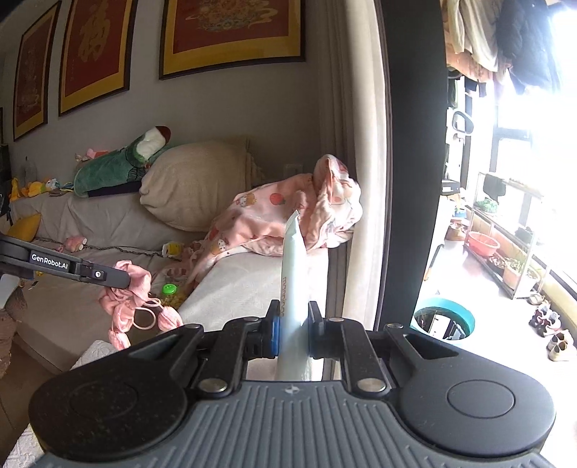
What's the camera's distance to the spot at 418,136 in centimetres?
Depth: 64.5 cm.
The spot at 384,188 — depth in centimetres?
It's roughly 59.6 cm from the lens.
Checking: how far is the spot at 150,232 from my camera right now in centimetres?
Around 101.5 cm.
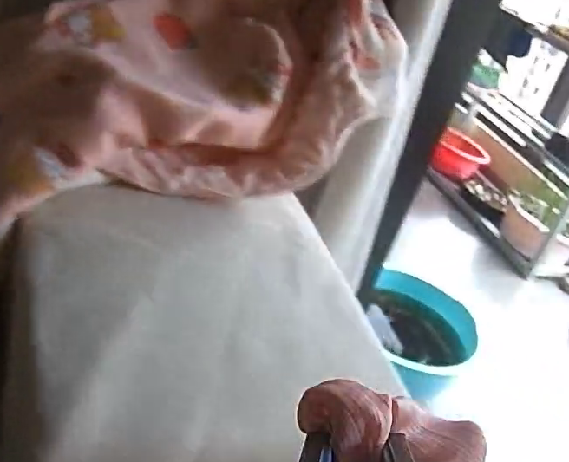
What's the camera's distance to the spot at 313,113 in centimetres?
Depth: 50.0 cm.
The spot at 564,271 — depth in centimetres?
It's roughly 212.8 cm from the lens.
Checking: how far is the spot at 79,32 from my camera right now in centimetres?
Around 49.2 cm.
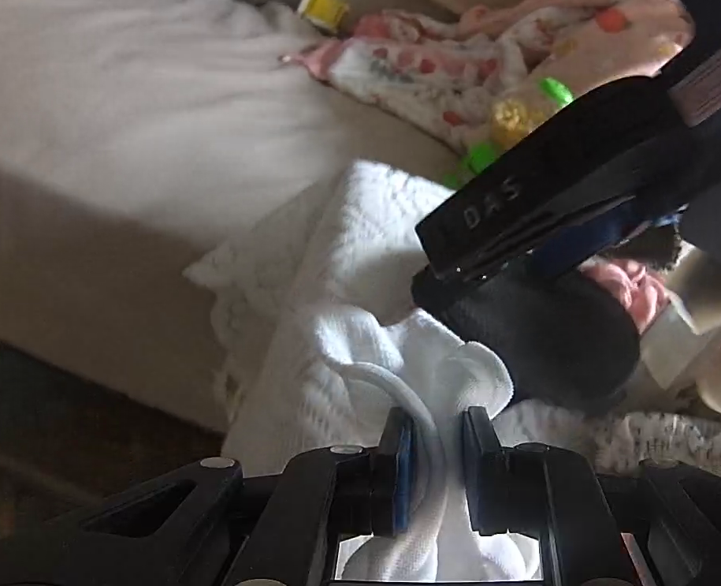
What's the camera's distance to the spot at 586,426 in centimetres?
Depth: 25.0 cm.
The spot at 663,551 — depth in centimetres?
It's roughly 7.0 cm from the lens.
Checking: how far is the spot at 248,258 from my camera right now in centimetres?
Around 40.2 cm.
